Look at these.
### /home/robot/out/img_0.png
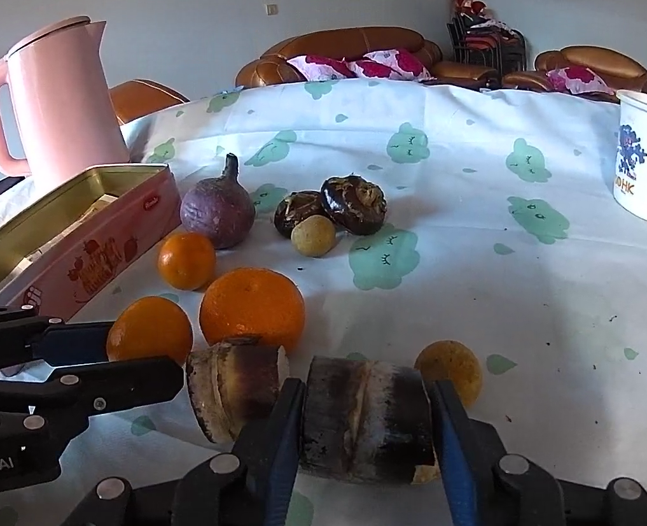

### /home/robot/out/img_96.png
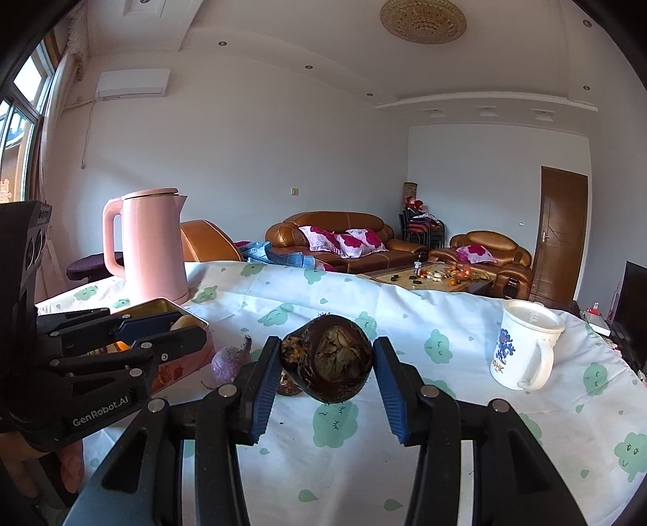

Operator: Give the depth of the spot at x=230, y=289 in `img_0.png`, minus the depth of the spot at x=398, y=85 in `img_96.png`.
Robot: -252.3 cm
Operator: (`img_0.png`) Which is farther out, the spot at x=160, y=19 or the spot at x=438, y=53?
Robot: the spot at x=438, y=53
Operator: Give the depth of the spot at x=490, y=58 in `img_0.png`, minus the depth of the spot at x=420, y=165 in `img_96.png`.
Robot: -89.5 cm
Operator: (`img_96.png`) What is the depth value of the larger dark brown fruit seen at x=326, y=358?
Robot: 10.4 cm
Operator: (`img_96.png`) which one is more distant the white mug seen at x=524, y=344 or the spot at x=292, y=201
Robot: the spot at x=292, y=201
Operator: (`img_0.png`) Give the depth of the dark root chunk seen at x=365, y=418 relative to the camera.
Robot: 9.4 cm
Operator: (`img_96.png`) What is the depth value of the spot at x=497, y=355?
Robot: 25.7 cm
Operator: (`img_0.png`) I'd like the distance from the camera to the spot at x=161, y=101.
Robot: 127.9 cm
